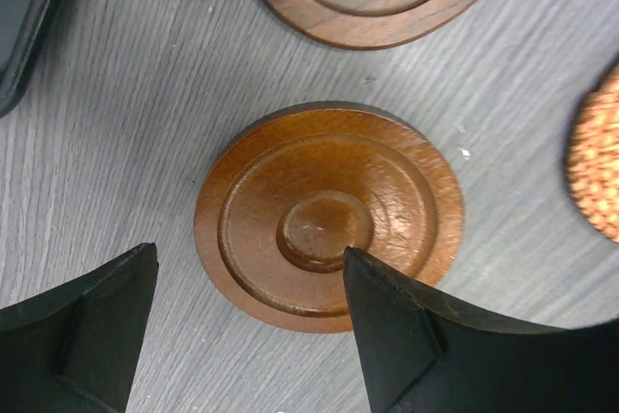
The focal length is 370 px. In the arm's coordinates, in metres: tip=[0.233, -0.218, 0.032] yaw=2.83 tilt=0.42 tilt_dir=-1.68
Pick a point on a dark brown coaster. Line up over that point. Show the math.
Dark brown coaster: pixel (332, 180)
Spot straight below the gripper: (251, 238)
Gap right in the image: about 0.032 m
Gap up in the image: about 0.028 m
Image right, in the arm's axes = (cos(yaw), sin(yaw)) = (cos(2.83), sin(2.83)) = (-0.952, 0.307)
Image up, in the arm's axes = (-sin(yaw), cos(yaw)) = (-0.307, -0.952)
Move = gap right * image right + gap up * image up = 0.032 * (-0.952, 0.307) + 0.028 * (-0.307, -0.952) = (-0.039, -0.017) m
Target = tip + move = (0.233, -0.218) + (-0.039, -0.017) = (0.194, -0.235) m
Distance to move = sqrt((-0.039)^2 + (-0.017)^2) = 0.043 m
Already lined up (within 0.02 m)? 0.043 >= 0.02, so no
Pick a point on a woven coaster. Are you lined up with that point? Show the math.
Woven coaster: pixel (593, 168)
Spot straight below the gripper: (251, 238)
Gap right in the image: about 0.128 m
Gap up in the image: about 0.035 m
Image right, in the arm's axes = (cos(yaw), sin(yaw)) = (cos(2.83), sin(2.83)) = (-0.952, 0.307)
Image up, in the arm's axes = (-sin(yaw), cos(yaw)) = (-0.307, -0.952)
Move = gap right * image right + gap up * image up = 0.128 * (-0.952, 0.307) + 0.035 * (-0.307, -0.952) = (-0.133, 0.006) m
Target = tip + move = (0.233, -0.218) + (-0.133, 0.006) = (0.100, -0.212) m
Distance to move = sqrt((-0.133)^2 + 0.006^2) = 0.133 m
Lined up (within 0.02 m)? 0.133 >= 0.02, so no
